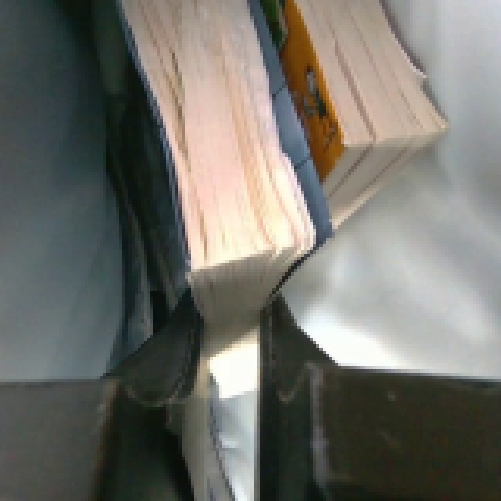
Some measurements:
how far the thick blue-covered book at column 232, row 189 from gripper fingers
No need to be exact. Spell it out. Five centimetres.
